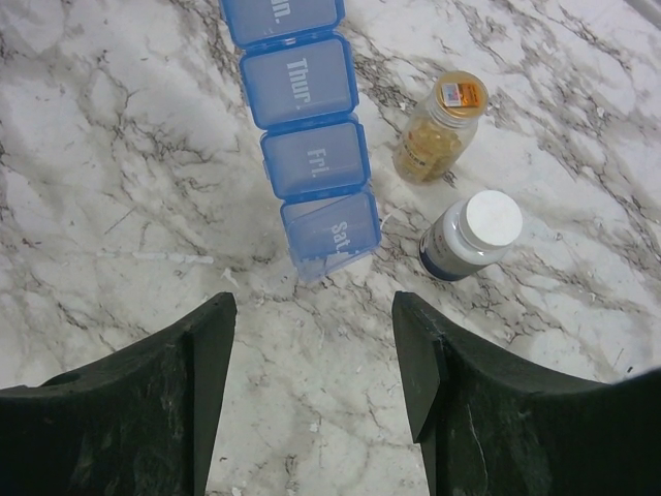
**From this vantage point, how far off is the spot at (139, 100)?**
approx. 36 cm

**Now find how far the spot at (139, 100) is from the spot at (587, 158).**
approx. 42 cm

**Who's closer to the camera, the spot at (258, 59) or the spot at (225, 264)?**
the spot at (258, 59)

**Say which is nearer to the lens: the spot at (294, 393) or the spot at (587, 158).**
the spot at (294, 393)

